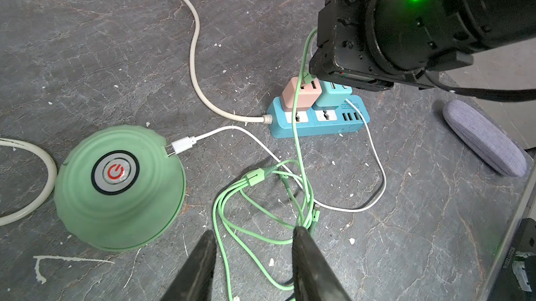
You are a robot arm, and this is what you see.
The lateral move that lines the hand up with the blue power strip is 130 mm to the right.
The axial distance from the jaws to the blue power strip is 237 mm.
